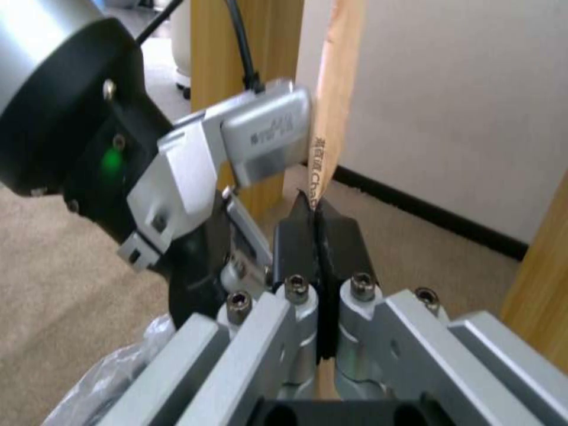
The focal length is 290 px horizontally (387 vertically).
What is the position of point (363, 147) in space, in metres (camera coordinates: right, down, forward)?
(0.294, -0.183, 1.049)

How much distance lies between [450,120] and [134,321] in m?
0.95

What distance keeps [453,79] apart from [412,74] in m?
0.12

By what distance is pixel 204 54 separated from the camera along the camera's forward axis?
1.632ft

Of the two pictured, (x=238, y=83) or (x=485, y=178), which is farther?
(x=485, y=178)

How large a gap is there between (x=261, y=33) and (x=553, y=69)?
2.498 feet

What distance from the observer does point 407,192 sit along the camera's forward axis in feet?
3.31

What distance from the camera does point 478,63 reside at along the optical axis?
808 mm

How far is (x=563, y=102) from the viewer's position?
2.426ft

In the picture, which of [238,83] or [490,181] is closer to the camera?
[238,83]

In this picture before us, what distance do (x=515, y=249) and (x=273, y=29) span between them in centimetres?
87.4

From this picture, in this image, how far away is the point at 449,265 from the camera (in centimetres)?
80.6

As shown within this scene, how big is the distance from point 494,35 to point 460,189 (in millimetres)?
342

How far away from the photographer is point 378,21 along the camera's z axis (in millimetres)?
907

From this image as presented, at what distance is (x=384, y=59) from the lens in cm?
93.1

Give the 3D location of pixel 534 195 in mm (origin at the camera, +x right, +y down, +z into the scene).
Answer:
(732, -39, 821)

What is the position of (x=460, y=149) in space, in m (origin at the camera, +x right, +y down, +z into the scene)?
(0.555, -0.151, 0.890)

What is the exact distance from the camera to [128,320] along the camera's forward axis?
53.8 centimetres

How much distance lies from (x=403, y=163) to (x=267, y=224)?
0.52 meters

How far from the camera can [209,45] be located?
49.3 cm
